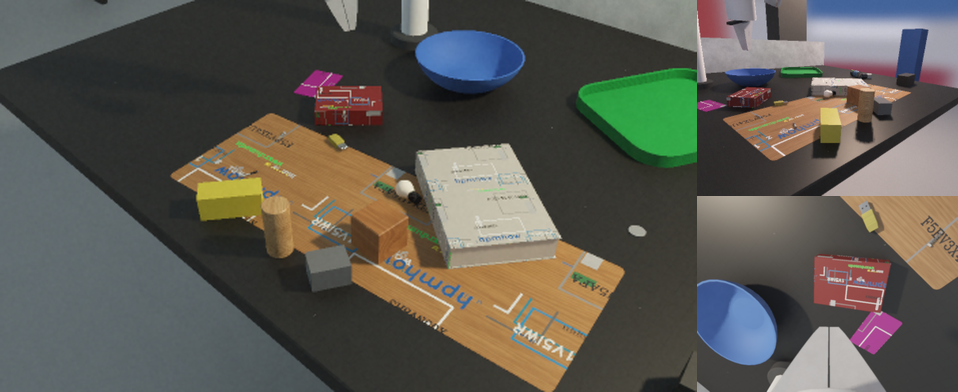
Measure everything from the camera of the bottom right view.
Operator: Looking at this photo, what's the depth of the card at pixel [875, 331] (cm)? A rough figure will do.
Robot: 28 centimetres
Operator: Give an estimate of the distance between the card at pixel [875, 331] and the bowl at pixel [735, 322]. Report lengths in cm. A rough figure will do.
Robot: 29 centimetres
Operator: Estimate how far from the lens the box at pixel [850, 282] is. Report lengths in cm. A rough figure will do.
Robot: 23 centimetres
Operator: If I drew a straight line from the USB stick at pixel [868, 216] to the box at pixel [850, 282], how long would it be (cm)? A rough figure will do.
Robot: 9 centimetres
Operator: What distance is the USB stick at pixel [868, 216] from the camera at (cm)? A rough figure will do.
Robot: 21 centimetres
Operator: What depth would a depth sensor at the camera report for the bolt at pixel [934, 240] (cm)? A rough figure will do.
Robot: 21 centimetres
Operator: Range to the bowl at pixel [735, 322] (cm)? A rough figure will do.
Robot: 35 centimetres
